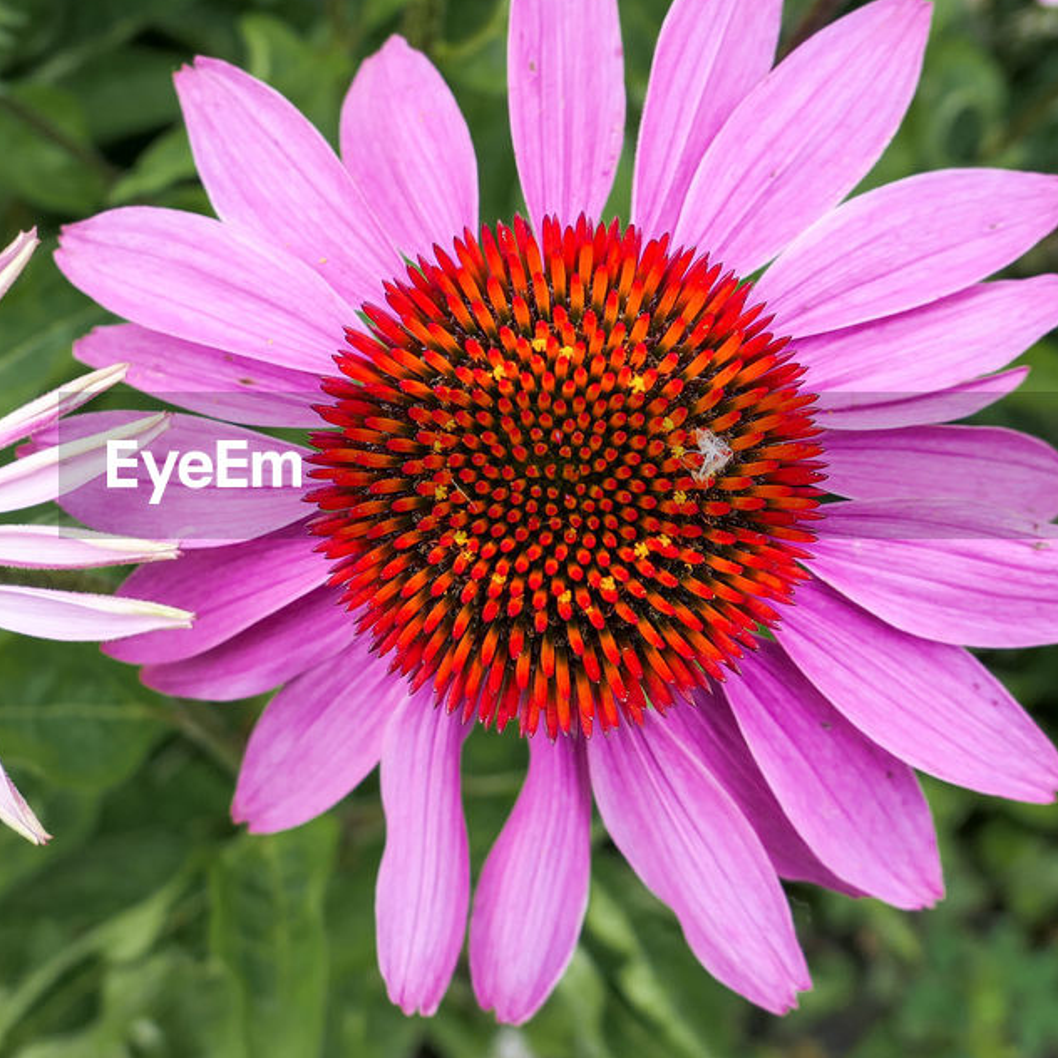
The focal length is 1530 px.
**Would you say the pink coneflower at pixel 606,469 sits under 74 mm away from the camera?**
No

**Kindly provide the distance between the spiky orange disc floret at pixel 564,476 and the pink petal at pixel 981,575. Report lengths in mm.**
35 mm

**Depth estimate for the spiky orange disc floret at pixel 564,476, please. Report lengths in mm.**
127 mm

